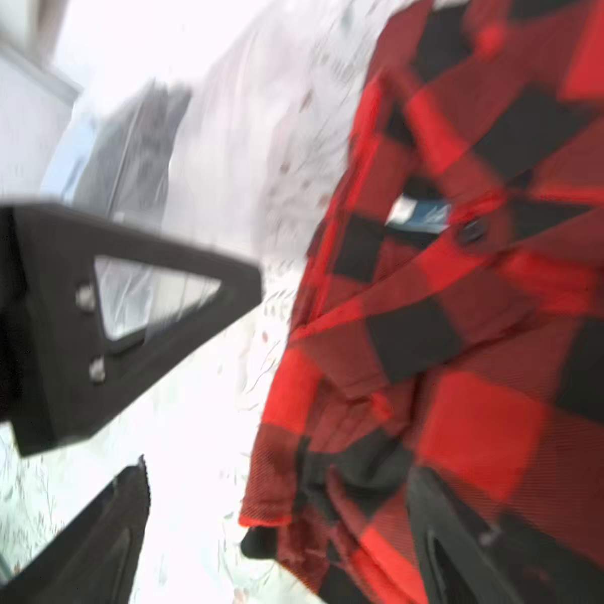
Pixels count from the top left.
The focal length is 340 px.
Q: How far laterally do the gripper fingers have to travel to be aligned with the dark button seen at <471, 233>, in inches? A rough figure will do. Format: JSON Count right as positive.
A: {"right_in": 4}
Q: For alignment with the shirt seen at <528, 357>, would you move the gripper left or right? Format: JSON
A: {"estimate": "right"}
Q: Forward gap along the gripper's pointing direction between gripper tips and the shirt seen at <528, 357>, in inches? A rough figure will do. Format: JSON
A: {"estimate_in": 2}
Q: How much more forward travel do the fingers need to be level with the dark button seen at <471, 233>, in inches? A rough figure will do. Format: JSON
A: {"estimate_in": 4}
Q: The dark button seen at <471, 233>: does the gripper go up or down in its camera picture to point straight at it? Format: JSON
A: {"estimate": "up"}
